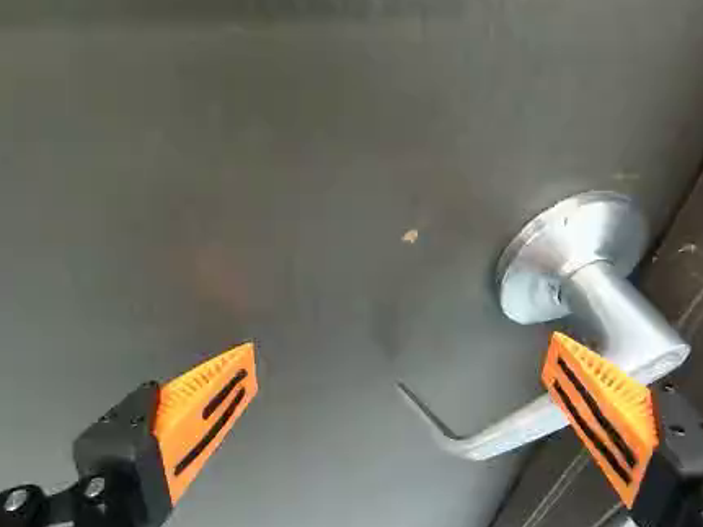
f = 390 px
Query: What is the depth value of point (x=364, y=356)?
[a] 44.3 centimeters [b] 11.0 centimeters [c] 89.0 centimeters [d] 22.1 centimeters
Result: [d] 22.1 centimeters
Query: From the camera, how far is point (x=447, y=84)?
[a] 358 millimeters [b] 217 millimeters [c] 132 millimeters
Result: [c] 132 millimeters
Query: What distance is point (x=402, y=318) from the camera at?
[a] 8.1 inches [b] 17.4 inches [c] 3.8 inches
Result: [a] 8.1 inches
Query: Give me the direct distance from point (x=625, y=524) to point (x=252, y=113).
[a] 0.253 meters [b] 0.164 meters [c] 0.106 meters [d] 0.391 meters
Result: [d] 0.391 meters
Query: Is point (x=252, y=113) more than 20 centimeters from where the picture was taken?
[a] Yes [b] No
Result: [b] No
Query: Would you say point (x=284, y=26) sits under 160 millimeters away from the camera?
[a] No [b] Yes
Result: [b] Yes
